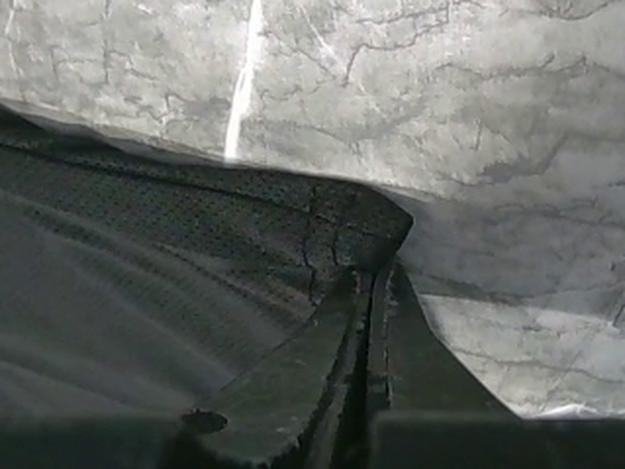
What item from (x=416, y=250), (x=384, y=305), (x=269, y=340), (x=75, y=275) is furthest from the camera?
(x=75, y=275)

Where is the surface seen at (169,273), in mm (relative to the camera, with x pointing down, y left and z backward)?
(9, 33, -185)

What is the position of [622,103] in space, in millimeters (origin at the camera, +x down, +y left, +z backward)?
(-19, -44, -105)

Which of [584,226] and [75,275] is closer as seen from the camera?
[584,226]

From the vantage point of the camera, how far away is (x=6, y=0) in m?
0.146

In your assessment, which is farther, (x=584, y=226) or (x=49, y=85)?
(x=49, y=85)

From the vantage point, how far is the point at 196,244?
6.78 inches

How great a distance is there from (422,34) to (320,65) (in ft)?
0.064

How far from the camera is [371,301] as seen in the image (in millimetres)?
122

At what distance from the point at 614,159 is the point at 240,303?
0.313ft

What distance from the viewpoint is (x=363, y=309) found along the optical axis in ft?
0.386

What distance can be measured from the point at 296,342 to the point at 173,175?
67 mm

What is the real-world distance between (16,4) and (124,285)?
2.96 inches

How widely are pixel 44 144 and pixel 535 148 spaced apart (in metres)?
0.107

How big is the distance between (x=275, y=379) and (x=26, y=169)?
112mm

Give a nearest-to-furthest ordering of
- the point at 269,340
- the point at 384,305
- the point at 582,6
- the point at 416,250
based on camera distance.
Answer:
the point at 582,6, the point at 384,305, the point at 416,250, the point at 269,340

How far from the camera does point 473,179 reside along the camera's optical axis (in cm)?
12.7

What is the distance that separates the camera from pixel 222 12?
4.95 inches

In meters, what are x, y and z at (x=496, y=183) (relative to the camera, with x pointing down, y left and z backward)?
(-0.008, -0.031, -0.125)

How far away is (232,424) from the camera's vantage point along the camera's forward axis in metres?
0.077

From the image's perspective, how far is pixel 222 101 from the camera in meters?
0.140

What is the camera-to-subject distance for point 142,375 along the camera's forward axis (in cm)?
22.9
